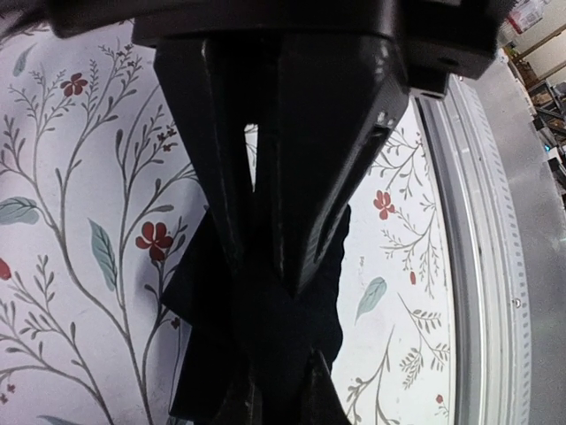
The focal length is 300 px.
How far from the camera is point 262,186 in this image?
0.292 ft

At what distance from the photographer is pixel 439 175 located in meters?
0.241

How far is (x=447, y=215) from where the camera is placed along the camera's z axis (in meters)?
0.236

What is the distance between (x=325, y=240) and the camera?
88 millimetres

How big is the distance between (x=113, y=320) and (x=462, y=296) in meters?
0.247

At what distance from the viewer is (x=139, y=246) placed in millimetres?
110

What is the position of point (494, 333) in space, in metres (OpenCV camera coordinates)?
(0.184, 0.107, 0.198)

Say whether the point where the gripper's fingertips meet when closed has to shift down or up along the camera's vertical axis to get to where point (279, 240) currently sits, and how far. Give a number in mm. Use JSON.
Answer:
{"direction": "up", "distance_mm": 43}

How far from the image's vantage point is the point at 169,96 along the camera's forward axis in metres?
0.070

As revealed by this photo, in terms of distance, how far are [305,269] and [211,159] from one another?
1.56 inches

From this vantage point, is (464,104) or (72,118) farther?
(464,104)

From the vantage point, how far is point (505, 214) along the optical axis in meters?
0.263

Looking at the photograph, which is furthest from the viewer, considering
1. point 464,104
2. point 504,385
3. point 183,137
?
point 464,104

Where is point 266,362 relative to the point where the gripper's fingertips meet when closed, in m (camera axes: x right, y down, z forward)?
(-0.004, -0.009, -0.017)

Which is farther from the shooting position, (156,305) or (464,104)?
(464,104)

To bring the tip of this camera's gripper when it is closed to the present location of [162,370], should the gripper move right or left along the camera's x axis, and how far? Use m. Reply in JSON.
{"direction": "left", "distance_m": 0.046}

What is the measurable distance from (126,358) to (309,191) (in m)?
0.092

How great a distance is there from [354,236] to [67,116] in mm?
156

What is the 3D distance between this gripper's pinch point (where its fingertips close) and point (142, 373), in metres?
0.054

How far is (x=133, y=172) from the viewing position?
118mm

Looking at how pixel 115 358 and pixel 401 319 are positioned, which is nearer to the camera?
pixel 115 358

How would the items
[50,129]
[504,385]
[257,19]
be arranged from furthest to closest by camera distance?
[504,385]
[50,129]
[257,19]

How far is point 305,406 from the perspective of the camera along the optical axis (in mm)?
61

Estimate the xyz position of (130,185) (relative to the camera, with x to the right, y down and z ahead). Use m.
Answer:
(-0.063, -0.010, 0.116)

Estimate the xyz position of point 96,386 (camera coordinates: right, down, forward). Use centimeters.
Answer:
(-6.9, 6.7, 8.5)

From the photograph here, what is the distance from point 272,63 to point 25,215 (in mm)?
110

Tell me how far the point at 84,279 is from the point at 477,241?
27.2 centimetres
